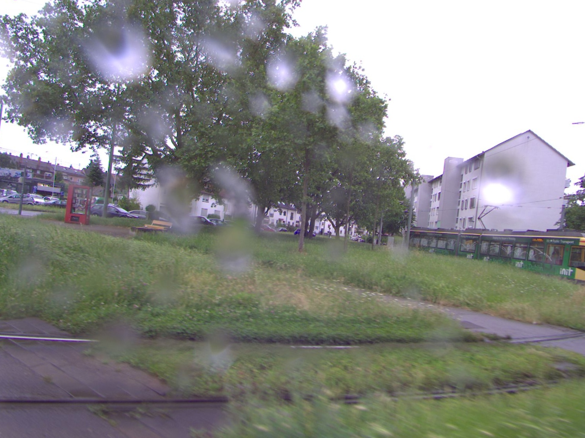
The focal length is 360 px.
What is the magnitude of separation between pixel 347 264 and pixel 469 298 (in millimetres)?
3764

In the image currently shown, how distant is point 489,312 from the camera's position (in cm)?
850

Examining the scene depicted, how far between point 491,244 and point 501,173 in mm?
21371

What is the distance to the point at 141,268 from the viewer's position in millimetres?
5916

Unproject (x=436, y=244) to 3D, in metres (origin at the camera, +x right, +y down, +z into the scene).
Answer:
(15.85, 2.66, 38.70)

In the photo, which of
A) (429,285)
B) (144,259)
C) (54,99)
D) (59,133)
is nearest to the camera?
(144,259)

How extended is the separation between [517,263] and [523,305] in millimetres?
20169

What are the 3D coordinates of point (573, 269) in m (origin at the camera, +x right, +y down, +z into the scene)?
(16.61, 2.89, 20.31)

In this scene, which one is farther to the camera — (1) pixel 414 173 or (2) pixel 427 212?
(2) pixel 427 212

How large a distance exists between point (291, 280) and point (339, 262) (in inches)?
225

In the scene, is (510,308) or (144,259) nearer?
(144,259)

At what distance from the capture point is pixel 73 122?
23.9m

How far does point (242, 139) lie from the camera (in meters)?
19.6

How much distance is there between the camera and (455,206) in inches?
2181

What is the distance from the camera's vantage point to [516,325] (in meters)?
7.60

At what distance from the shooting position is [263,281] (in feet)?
22.4

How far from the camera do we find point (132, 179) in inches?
2505

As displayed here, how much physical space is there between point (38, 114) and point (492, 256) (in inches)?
1291

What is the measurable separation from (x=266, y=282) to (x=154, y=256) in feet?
8.25

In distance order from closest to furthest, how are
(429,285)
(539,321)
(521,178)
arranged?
(539,321)
(429,285)
(521,178)

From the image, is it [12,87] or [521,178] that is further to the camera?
[521,178]

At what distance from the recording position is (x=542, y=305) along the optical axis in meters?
8.50

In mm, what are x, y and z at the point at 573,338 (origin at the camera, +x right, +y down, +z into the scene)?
(5717, 2339, 6960)
